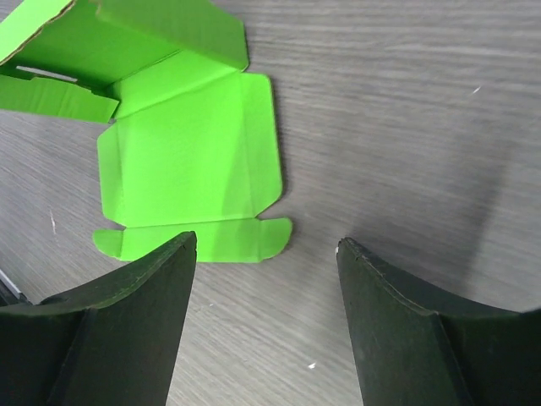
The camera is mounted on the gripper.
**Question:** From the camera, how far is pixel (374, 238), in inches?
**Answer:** 5.7 in

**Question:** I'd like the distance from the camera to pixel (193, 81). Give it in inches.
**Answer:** 7.7 in

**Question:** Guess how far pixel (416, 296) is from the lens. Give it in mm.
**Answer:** 80 mm

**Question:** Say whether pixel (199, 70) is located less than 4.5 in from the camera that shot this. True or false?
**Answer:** false

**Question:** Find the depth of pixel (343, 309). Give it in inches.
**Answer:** 6.1 in

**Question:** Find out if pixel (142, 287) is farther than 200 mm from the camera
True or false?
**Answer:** false

